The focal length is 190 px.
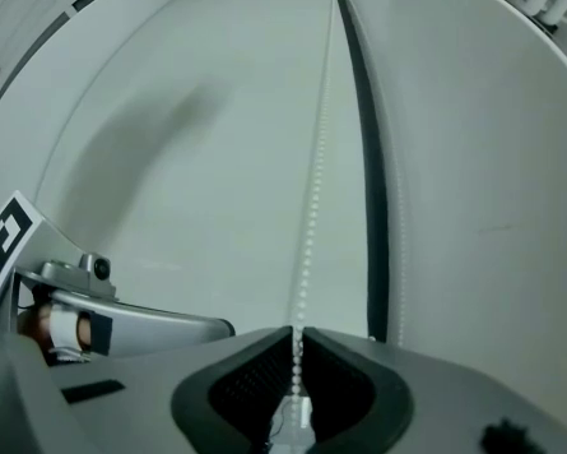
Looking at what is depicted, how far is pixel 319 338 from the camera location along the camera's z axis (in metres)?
0.090

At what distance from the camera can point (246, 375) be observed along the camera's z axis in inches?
2.69

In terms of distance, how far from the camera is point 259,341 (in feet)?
0.298

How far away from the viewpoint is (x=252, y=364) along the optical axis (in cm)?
7.3

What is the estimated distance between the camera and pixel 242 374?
0.217 ft

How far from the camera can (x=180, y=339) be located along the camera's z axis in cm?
8.0

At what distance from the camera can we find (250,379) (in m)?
0.070

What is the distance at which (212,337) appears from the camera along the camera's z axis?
0.087 metres
